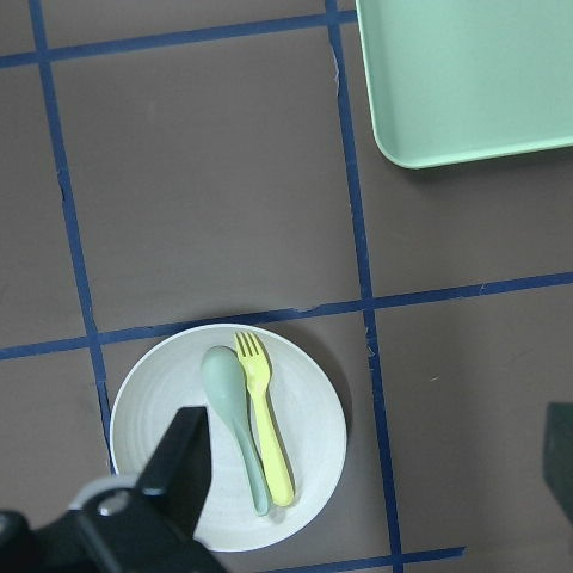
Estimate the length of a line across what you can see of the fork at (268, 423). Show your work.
Physical size ≈ 15.5 cm
Edges: (247, 332), (287, 505)
Size in the image = √((287 − 247)² + (505 − 332)²) = 178 px
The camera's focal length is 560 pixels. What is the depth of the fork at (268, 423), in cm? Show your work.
Distance = focal length × physical size ÷ size in the image = 560 × 15.5 ÷ 178 = 48.8 cm
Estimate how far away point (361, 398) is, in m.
0.494
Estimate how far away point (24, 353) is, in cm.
48.4
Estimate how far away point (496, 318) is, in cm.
48.4
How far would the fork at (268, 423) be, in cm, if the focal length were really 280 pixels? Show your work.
Distance = focal length × physical size ÷ size in the image = 280 × 15.5 ÷ 178 = 24.4 cm
